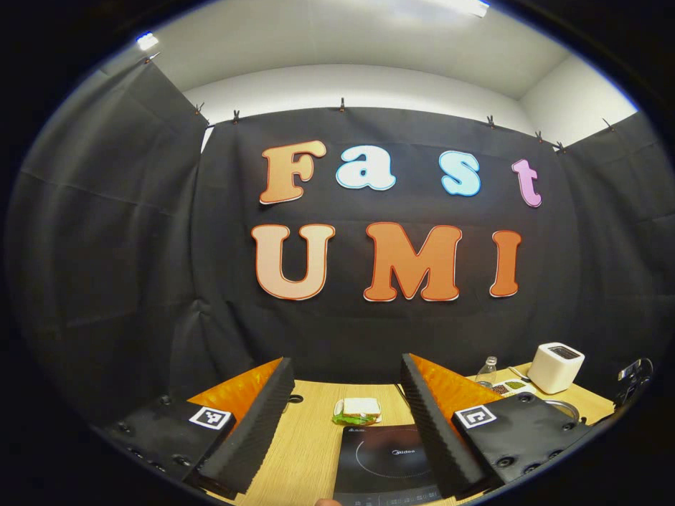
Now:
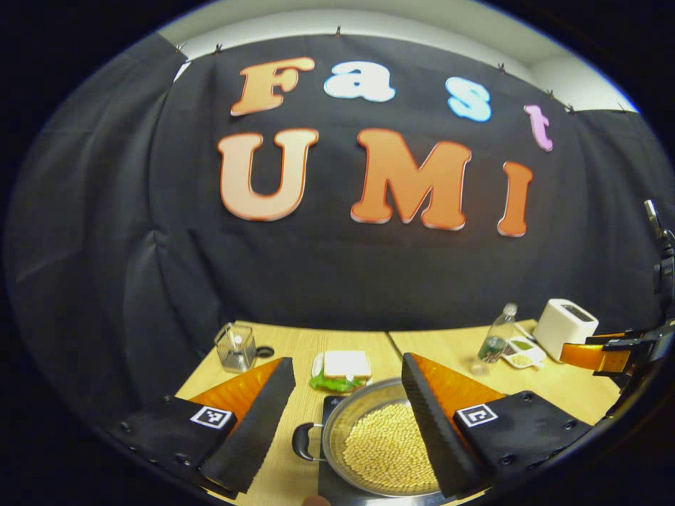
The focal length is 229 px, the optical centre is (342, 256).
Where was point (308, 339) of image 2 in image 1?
[330, 390]
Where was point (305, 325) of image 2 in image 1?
[327, 382]
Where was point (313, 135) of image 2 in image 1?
[331, 230]
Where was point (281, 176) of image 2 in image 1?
[307, 265]
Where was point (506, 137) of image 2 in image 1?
[494, 206]
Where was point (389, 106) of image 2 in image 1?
[391, 193]
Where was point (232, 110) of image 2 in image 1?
[260, 199]
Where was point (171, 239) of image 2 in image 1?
[212, 308]
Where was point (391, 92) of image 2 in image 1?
[392, 179]
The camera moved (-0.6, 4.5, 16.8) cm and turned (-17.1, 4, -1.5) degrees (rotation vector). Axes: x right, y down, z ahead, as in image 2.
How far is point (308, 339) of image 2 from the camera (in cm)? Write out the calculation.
In image 1: (330, 390)
Lens distortion: too large to triangulate
Depth ≈ 58.5 cm
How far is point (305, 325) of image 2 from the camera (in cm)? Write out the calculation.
In image 1: (327, 382)
Lens distortion: too large to triangulate
Depth ≈ 69.6 cm
